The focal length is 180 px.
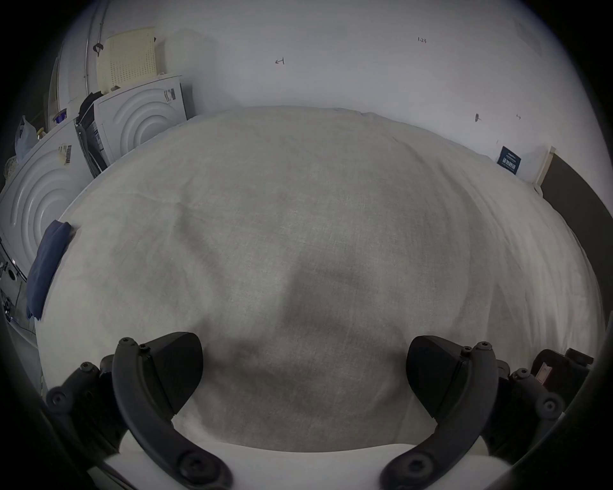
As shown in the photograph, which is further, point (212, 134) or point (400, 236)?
point (212, 134)

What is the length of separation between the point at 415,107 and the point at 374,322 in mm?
947

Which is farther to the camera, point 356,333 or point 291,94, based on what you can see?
point 291,94

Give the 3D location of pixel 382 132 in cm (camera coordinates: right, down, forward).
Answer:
(18.2, -27.4, 35.8)

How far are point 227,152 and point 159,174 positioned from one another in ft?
0.39

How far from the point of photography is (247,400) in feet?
0.20

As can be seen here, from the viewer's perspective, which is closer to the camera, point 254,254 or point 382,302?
point 382,302

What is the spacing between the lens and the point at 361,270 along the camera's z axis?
0.11 metres

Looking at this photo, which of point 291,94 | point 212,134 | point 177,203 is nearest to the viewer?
point 177,203

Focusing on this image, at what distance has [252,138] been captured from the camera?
27.8 cm

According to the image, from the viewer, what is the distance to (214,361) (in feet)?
0.24

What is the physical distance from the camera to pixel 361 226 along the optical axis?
13.5 cm

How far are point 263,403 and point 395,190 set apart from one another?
0.21 meters

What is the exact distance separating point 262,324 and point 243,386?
0.113ft

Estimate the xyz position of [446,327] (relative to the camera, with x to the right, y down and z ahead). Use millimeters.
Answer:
(86, 50, 83)

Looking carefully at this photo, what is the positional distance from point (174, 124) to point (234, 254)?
3.831 feet

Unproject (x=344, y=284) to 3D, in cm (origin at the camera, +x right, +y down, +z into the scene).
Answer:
(2.2, 2.3, 10.3)

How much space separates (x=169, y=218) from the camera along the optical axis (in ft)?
0.46

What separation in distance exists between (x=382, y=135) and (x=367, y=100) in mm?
530

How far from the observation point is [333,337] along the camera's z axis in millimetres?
84

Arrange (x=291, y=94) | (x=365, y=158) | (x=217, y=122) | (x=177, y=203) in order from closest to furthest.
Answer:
(x=177, y=203) → (x=365, y=158) → (x=217, y=122) → (x=291, y=94)

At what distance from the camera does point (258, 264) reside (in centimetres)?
11.1

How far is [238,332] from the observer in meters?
0.08
